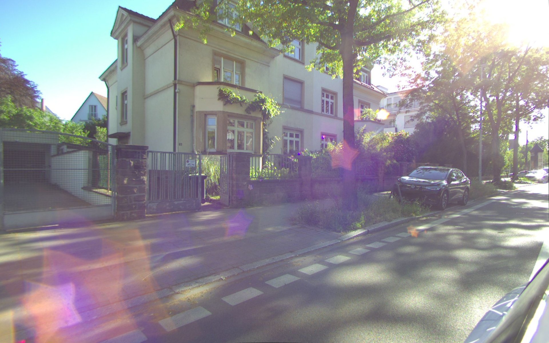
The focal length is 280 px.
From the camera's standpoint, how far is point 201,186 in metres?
10.6

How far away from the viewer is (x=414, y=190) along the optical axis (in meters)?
10.9

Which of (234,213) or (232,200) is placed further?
(232,200)

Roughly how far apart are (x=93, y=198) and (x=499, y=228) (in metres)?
11.9

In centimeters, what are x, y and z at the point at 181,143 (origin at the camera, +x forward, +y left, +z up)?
(1325, 416, 109)

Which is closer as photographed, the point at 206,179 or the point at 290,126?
the point at 206,179

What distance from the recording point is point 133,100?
1590 centimetres

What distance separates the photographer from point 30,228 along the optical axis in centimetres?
591

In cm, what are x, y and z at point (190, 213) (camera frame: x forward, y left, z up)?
(791, 224, -121)

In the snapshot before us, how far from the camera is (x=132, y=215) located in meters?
7.07

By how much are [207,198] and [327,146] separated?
33.3 ft

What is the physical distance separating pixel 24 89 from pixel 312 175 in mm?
41664

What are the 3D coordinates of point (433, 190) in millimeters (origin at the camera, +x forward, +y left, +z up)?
(10541, -6038, -811)

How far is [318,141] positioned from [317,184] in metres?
8.65

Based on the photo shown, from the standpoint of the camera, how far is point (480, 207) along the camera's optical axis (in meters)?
11.3

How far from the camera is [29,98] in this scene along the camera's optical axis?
125 feet

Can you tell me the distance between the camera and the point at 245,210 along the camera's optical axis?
864 centimetres

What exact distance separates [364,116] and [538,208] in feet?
51.5

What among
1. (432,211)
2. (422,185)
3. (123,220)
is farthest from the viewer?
(422,185)

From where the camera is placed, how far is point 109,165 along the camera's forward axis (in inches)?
335

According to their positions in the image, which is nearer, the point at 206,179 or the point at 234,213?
the point at 234,213

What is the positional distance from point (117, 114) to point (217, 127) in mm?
8442

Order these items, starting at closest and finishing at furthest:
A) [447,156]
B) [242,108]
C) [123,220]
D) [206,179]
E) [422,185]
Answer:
1. [123,220]
2. [422,185]
3. [206,179]
4. [242,108]
5. [447,156]
